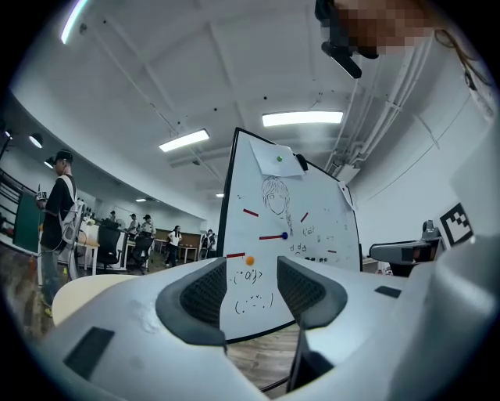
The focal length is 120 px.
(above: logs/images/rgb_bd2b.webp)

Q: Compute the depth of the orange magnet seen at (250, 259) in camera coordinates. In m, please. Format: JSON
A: {"result_m": 0.38}
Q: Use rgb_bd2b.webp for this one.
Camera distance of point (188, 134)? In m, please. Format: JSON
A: {"result_m": 1.90}
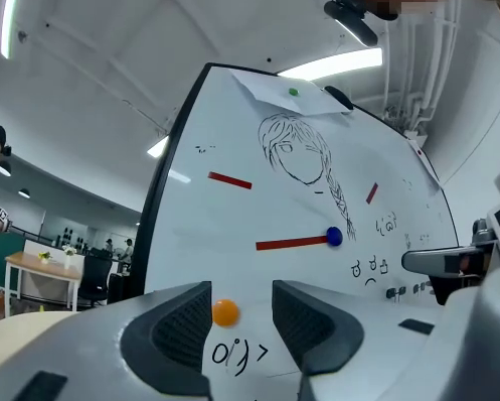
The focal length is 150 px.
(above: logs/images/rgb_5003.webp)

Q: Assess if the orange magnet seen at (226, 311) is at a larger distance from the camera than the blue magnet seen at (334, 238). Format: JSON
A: {"result": false}
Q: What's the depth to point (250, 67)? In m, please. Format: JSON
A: {"result_m": 1.84}
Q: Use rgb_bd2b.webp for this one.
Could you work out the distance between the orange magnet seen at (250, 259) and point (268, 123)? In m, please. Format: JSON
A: {"result_m": 1.86}
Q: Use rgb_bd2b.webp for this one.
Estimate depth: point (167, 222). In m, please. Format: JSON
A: {"result_m": 4.82}
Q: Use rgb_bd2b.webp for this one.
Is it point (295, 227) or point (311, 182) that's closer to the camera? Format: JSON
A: {"result": "point (295, 227)"}
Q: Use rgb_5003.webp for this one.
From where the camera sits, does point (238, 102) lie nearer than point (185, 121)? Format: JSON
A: {"result": false}
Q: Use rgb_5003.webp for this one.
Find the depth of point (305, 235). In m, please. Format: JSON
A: {"result_m": 0.20}
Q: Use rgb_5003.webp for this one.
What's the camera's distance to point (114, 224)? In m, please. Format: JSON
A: {"result_m": 2.70}
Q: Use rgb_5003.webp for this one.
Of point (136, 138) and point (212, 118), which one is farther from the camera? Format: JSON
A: {"result": "point (136, 138)"}
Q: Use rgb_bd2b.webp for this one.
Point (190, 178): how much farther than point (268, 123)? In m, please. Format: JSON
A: {"result_m": 2.89}
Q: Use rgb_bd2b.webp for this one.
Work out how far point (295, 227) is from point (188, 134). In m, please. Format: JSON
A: {"result_m": 2.39}
